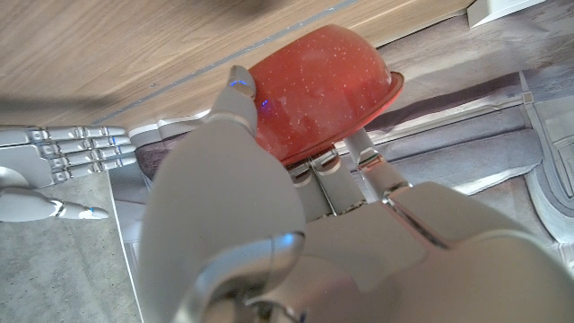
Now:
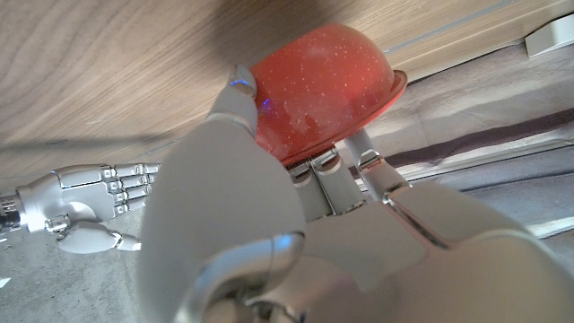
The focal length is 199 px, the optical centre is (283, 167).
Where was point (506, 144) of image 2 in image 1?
[447, 111]
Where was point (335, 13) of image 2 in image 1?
out of view
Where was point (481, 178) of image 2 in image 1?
[426, 143]
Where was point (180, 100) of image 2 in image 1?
[105, 53]
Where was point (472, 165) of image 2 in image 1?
[418, 131]
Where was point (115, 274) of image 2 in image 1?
[70, 261]
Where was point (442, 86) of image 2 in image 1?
[395, 56]
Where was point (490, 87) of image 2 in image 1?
[436, 57]
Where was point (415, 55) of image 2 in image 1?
[364, 18]
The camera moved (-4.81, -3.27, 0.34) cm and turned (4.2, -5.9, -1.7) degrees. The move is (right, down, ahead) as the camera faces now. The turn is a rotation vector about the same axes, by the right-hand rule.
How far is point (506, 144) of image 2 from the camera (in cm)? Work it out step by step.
In image 1: (447, 111)
Lens distortion: small
Without the rotation = (447, 111) rotated by (-4.2, 5.9, 1.7) degrees = (483, 127)
Parallax in x = 483 - 506 = -23 px
Pixels from centre = 483 - 283 = 200 px
Depth = (focal length × move right - pixels from centre × move ahead) / parallax = (199 × (-4.81) - 200 × 0.34) / (-23) = (-957.19 - 68) / (-23) = -1025.19 / (-23) = 44.6 cm
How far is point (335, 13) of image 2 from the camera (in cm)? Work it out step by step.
In image 1: out of view, so can't triangulate
Depth ≈ 19.3 cm
